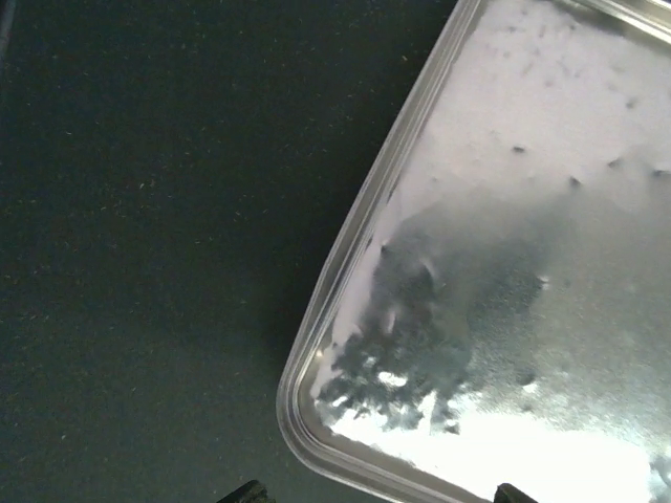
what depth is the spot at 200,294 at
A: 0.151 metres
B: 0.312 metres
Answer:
A
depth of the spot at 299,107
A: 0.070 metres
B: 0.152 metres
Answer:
B
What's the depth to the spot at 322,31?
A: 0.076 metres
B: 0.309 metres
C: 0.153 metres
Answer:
C
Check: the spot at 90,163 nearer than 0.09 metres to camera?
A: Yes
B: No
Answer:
B
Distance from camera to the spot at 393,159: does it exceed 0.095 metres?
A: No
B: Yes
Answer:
B
